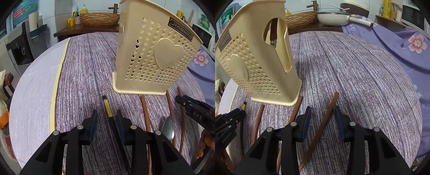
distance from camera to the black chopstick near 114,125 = 12.1 centimeters
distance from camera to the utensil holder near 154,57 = 9.2 centimeters
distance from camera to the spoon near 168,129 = 9.9 centimeters
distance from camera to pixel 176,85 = 19.0 centimeters
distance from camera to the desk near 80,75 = 17.8 centimeters
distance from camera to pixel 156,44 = 7.4 centimeters
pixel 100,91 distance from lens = 15.8 centimeters
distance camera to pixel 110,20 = 49.9 centimeters
